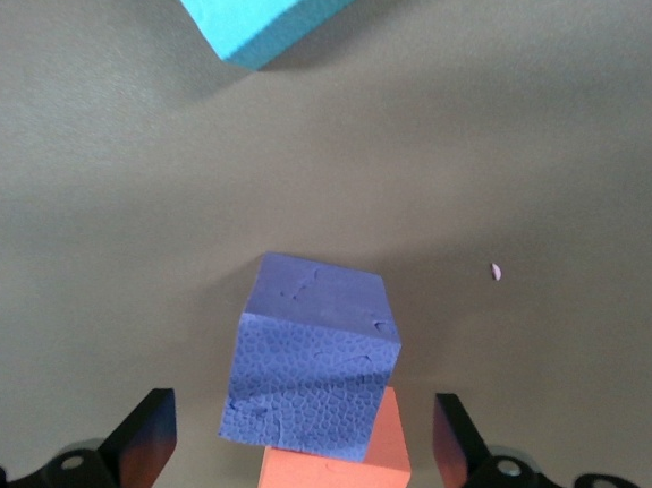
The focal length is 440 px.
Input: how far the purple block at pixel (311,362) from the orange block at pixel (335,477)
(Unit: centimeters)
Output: They're about 6.0 cm apart.
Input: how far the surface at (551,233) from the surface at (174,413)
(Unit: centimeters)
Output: They're about 18.5 cm apart.
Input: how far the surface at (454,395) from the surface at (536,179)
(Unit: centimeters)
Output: They're about 11.4 cm apart.
